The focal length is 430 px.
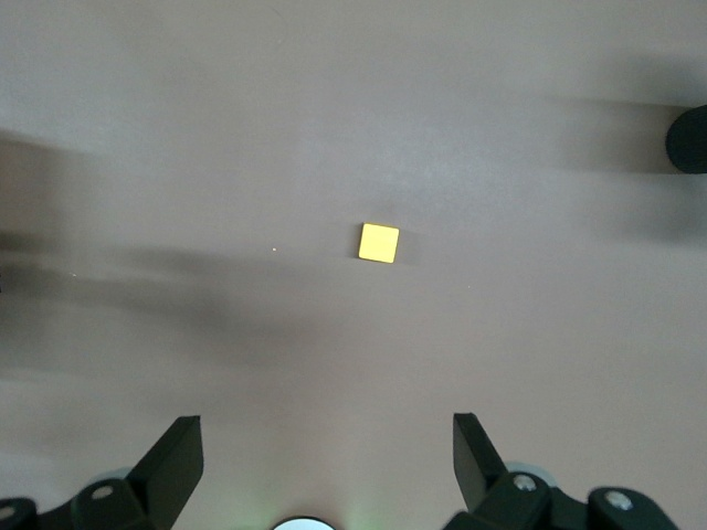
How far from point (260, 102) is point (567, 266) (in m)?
0.522

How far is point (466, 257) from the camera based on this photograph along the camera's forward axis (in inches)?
25.65

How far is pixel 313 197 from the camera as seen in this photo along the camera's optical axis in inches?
25.23

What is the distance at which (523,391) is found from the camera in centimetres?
68.1

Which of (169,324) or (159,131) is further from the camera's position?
(169,324)

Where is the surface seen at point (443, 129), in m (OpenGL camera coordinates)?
(0.128, 0.201, -0.624)

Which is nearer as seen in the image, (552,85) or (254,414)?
(552,85)

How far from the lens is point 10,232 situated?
0.653 meters

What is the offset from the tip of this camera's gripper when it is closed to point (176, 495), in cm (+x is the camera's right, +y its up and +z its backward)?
(-4.4, -1.0, 3.5)

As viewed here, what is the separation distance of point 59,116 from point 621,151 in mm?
833

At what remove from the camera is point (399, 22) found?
60.3 cm

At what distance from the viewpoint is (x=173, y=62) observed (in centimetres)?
61.4

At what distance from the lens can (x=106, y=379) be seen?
0.687m

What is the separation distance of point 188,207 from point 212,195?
41 millimetres

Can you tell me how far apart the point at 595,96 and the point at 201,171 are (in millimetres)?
588

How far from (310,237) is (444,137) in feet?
0.811

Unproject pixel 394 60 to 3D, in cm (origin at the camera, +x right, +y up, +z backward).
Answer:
(5.5, 29.7, -61.1)

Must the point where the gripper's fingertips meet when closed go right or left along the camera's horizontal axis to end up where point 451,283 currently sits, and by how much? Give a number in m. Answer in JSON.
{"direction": "right", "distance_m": 0.157}

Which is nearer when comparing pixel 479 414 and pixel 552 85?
pixel 552 85

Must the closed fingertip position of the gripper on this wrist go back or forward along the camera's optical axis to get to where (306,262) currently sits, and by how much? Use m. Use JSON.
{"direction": "forward", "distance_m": 0.492}

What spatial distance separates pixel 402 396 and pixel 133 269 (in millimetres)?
468

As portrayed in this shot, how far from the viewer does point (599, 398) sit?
681mm

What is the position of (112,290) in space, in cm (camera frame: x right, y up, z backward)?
(-38.2, -3.8, -66.5)

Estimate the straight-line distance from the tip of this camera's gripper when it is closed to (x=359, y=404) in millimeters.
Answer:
549

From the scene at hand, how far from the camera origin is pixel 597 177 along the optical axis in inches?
24.83
